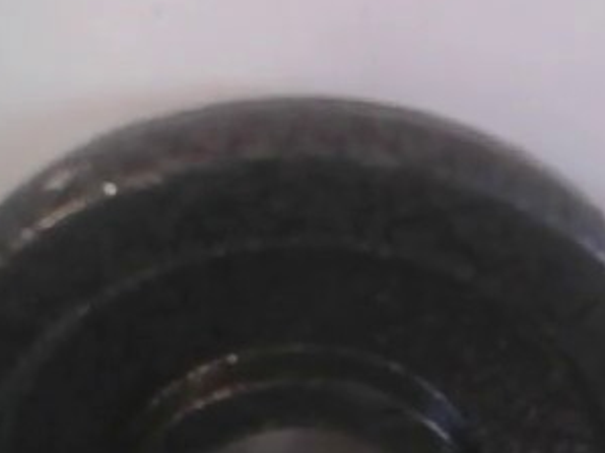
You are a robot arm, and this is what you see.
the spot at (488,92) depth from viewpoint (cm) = 10.4
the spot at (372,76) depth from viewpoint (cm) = 10.3
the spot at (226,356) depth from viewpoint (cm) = 9.5
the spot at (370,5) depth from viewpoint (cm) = 10.0
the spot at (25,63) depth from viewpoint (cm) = 10.1
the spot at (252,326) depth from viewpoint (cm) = 9.4
